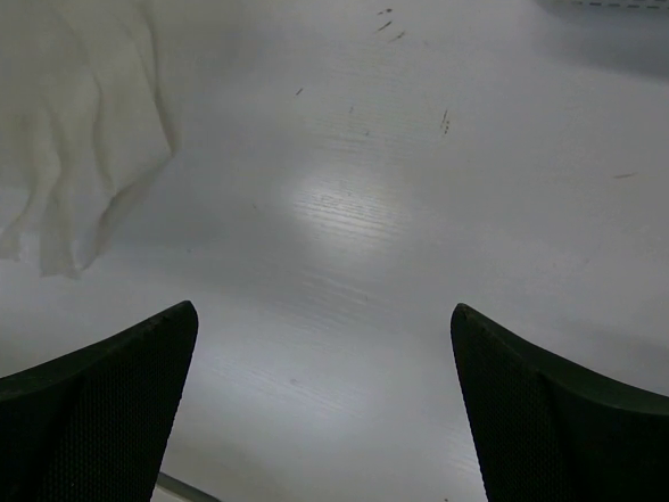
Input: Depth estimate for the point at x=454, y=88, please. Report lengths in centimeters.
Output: 31.6 centimeters
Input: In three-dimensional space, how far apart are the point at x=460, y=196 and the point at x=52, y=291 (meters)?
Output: 0.386 meters
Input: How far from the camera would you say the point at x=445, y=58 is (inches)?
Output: 12.5 inches
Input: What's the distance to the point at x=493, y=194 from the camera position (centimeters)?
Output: 30.7 centimeters
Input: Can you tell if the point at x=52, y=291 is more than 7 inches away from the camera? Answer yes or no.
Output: yes
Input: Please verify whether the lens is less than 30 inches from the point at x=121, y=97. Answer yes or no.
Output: yes
